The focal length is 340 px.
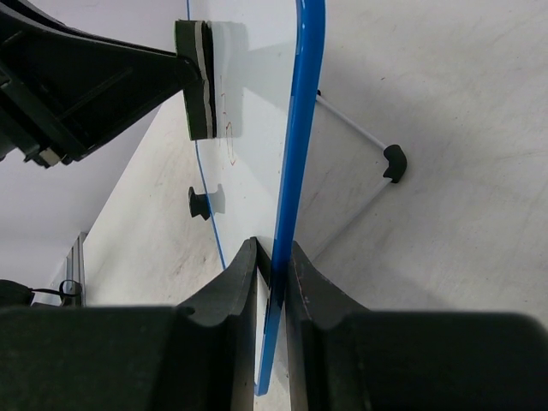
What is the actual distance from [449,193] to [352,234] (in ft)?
0.207

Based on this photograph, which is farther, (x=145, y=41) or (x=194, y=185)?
(x=145, y=41)

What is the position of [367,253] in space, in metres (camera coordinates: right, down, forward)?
(0.057, 0.027, 0.204)

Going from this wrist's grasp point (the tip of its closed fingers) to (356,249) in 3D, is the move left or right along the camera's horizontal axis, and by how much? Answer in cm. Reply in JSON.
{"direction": "right", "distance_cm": 5.3}

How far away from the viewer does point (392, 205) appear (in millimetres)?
205

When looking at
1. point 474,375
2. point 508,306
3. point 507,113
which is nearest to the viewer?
point 474,375

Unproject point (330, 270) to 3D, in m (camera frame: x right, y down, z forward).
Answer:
(0.037, 0.039, 0.219)

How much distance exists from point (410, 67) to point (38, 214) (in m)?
0.818

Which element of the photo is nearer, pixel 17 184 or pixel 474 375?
pixel 474 375

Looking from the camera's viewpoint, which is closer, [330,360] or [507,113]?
[330,360]

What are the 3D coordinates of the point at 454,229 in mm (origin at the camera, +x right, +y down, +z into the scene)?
(93, 10, 172)

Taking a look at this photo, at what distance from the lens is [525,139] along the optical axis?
0.538ft

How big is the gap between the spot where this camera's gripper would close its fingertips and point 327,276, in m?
0.082

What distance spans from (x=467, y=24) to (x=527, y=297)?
177 millimetres

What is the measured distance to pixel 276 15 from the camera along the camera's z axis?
94 millimetres

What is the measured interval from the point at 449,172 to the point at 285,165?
0.423 ft

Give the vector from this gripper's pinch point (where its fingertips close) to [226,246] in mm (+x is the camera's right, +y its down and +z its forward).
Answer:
(-32, 7, 81)

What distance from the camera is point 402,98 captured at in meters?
0.233

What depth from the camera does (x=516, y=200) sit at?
0.512ft

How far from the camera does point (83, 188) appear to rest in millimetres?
771

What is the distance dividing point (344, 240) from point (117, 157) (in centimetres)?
71.2

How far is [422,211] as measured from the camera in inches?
7.43

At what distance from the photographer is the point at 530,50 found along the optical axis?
17.9cm

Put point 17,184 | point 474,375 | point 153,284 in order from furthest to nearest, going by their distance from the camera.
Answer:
point 17,184, point 153,284, point 474,375

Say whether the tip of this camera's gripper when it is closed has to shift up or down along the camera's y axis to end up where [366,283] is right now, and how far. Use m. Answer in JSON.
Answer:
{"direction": "down", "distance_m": 0.026}

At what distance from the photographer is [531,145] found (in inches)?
6.33

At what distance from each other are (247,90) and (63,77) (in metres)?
0.111
